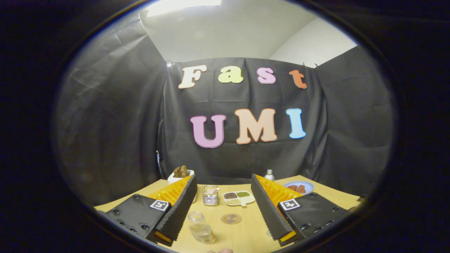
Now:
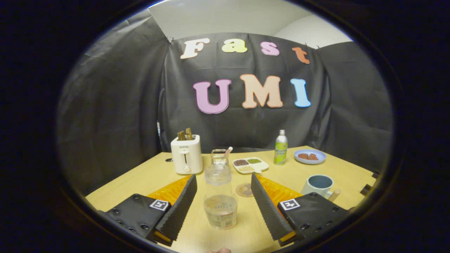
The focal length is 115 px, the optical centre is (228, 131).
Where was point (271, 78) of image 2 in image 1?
[266, 111]
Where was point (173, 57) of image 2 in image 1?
[171, 85]
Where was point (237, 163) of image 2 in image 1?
[227, 196]
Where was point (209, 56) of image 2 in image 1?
[206, 86]
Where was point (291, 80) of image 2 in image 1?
[287, 111]
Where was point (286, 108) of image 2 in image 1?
[280, 140]
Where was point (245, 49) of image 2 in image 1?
[241, 78]
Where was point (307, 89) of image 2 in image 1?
[303, 118]
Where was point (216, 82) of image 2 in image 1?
[212, 117]
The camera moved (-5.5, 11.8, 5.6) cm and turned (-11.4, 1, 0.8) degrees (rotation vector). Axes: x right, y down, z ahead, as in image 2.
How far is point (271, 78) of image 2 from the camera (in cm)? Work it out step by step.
In image 1: (266, 111)
Lens distortion: too large to triangulate
Depth: about 81.0 cm
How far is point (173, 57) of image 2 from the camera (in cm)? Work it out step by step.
In image 1: (171, 85)
Lens distortion: too large to triangulate
Depth: about 72.7 cm
